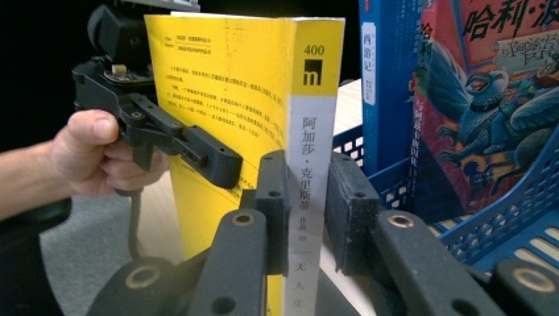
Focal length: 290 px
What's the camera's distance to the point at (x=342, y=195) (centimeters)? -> About 8.1 cm
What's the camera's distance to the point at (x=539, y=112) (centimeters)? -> About 27.4 cm
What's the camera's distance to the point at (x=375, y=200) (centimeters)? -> About 7.6 cm
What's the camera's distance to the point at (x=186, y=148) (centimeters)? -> About 16.8 cm
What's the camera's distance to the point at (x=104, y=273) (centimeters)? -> About 118.0 cm
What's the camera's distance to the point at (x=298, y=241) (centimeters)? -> About 10.4 cm
